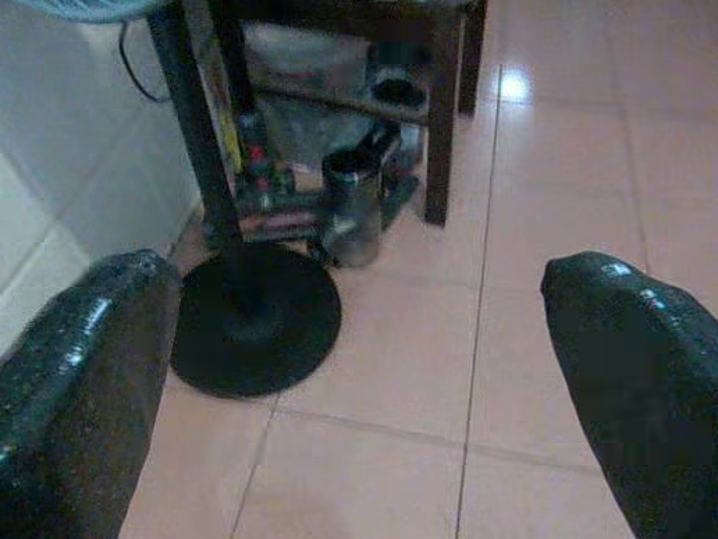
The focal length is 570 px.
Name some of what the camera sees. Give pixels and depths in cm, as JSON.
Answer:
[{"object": "steel cup", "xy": [354, 204], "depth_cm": 89.2}]

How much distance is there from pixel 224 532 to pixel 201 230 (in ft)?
1.70

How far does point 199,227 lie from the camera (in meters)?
1.04

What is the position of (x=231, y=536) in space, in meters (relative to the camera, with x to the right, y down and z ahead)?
(-0.168, 0.353, 0.751)

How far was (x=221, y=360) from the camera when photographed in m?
0.87

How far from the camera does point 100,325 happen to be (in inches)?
2.81

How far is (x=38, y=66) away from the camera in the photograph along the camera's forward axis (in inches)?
25.24

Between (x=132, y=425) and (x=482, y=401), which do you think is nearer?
(x=132, y=425)

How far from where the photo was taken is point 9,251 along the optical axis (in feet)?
2.13

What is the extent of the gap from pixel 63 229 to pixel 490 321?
0.64 metres

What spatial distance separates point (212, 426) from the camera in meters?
0.84

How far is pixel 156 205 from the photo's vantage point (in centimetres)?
92.6

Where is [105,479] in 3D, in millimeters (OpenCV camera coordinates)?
(-31, 26, 70)

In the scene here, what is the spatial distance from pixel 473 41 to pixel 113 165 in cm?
74.0

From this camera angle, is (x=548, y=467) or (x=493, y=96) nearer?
(x=548, y=467)

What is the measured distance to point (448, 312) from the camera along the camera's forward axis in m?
0.93

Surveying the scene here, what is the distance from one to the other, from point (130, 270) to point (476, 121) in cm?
122.9

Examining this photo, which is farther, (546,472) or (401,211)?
(401,211)
